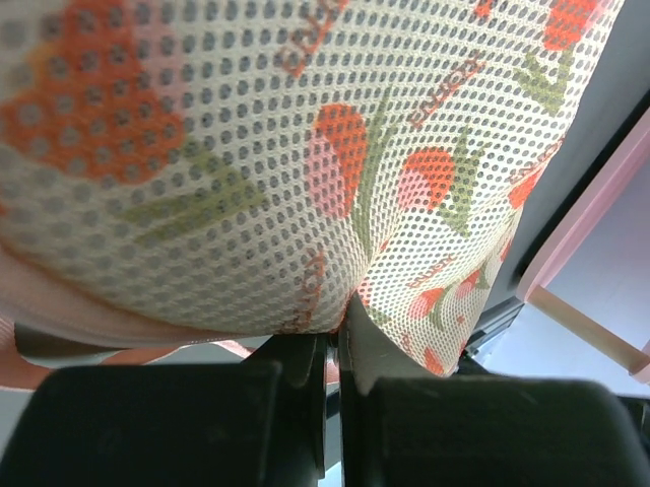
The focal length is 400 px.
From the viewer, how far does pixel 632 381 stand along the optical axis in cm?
67.6

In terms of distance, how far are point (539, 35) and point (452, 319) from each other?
0.135 m

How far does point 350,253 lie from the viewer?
109mm

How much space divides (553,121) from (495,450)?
0.438ft

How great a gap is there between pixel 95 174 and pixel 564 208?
583 mm

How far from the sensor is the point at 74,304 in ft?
0.244

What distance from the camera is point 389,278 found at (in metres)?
0.148

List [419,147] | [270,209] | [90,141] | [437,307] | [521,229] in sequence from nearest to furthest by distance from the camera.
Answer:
[90,141], [270,209], [419,147], [437,307], [521,229]

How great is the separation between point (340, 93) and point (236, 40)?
28 millimetres

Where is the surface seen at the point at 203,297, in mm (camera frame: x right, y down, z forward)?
(-28, 12, 86)

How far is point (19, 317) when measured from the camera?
7.2 cm

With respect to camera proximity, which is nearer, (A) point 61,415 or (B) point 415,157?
(A) point 61,415

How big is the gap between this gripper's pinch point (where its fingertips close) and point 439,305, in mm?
63

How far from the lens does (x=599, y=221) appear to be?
0.665 m

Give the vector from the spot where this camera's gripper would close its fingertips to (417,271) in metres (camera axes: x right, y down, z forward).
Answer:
(0.033, -0.008, 0.006)

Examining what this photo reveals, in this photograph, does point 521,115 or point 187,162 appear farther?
point 521,115

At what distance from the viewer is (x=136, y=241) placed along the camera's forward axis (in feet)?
0.239

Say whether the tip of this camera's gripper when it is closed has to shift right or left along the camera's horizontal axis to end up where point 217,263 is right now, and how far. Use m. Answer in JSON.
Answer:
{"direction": "left", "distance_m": 0.025}

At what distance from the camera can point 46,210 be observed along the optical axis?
6.3cm

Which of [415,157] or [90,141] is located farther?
[415,157]

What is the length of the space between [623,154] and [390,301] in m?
0.491

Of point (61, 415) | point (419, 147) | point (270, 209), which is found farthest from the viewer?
point (419, 147)

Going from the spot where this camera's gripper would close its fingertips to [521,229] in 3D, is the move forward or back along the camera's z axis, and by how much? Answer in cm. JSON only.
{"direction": "forward", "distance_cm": 29.4}

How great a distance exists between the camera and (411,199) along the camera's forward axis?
12.7 cm

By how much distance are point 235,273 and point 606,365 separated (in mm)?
829

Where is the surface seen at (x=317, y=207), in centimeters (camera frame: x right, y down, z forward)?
(-0.3, -0.9, 9.6)

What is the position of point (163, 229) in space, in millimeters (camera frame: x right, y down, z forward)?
(-31, -3, 74)
